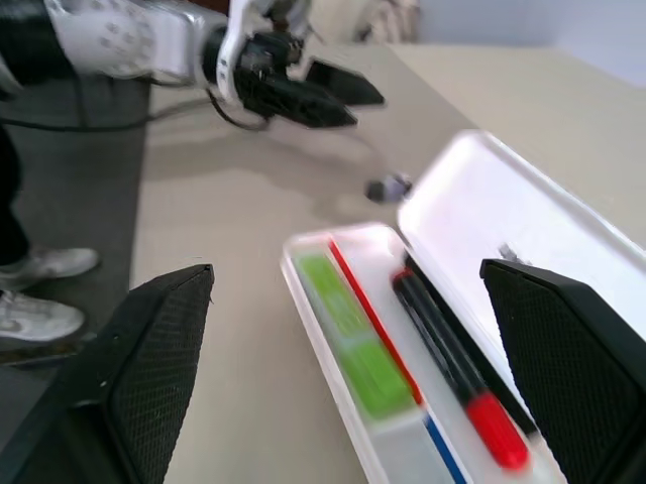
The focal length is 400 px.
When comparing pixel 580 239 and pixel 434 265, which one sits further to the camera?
pixel 434 265

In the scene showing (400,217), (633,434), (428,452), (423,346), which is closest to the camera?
(633,434)

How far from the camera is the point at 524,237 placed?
22.5cm

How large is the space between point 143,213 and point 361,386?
216 mm

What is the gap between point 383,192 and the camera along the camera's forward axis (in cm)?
34.2

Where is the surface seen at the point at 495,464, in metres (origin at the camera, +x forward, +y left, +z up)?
(0.188, -0.085, -0.107)

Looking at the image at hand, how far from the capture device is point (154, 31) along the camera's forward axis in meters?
0.297

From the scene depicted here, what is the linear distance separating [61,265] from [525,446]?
4.201 feet

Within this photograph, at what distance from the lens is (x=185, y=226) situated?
0.302 meters

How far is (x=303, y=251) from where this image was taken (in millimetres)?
273

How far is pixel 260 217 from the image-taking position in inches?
12.48

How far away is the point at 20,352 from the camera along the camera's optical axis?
98.1 cm

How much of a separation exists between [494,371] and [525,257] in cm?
6.6

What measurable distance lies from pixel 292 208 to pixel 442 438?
0.667ft

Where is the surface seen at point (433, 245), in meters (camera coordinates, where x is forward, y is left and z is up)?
(0.270, -0.078, -0.003)

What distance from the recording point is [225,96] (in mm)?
310

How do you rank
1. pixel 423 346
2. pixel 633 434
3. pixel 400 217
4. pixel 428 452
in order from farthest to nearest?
pixel 400 217
pixel 423 346
pixel 428 452
pixel 633 434

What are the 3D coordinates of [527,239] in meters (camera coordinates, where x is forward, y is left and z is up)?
(0.224, -0.119, 0.001)

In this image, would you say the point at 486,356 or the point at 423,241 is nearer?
the point at 486,356

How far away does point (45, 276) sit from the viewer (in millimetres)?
1122

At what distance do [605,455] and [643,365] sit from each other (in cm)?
1.6

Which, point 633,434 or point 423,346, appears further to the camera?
point 423,346

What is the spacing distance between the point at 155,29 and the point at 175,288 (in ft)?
0.962
